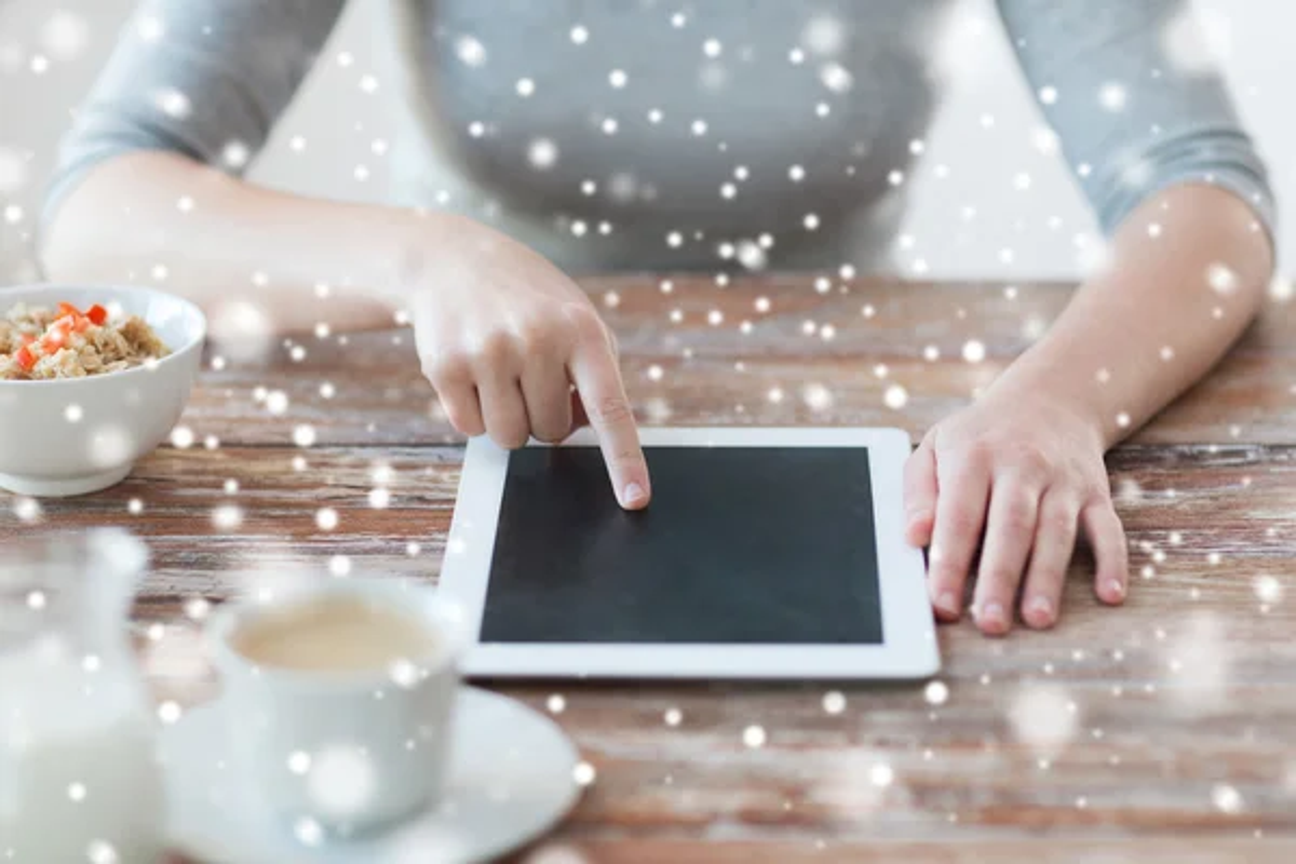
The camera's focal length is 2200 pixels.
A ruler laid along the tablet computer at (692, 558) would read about 22.8 centimetres.
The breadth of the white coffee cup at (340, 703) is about 9.6 centimetres.
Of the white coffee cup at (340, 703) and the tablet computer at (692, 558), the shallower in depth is the white coffee cup.
